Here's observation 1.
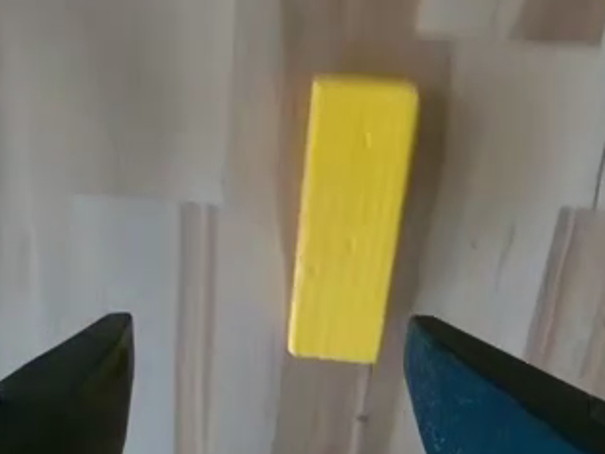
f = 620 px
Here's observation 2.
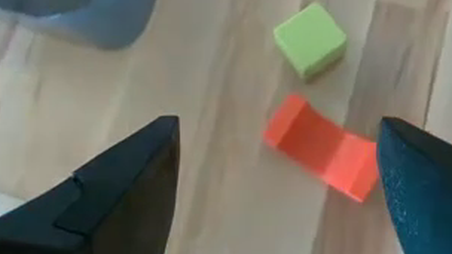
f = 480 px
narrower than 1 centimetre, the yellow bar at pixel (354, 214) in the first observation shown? nope
